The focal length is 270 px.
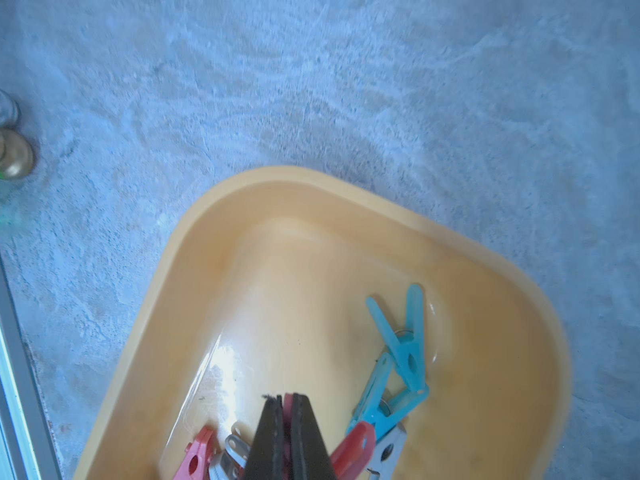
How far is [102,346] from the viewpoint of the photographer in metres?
0.159

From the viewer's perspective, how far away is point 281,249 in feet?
0.539

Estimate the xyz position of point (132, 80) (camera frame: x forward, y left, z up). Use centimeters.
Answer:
(16.8, 12.4, 9.8)

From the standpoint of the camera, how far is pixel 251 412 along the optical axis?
160 millimetres

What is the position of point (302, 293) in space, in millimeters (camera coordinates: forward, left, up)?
(164, 12, -31)

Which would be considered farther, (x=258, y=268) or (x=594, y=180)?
(x=594, y=180)

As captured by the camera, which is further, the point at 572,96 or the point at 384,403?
the point at 572,96

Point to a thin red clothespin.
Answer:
(288, 407)

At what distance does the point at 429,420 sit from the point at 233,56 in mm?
242

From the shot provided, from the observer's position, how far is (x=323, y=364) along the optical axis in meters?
0.164

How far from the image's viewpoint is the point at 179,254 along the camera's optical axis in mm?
101

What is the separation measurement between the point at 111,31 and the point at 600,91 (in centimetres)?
30.7

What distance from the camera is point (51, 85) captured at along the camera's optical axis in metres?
0.163

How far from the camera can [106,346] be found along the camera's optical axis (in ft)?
0.522

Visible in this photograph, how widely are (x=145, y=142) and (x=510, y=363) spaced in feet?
0.754

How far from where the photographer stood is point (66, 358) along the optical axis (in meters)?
0.157

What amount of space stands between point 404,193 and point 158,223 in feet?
0.519
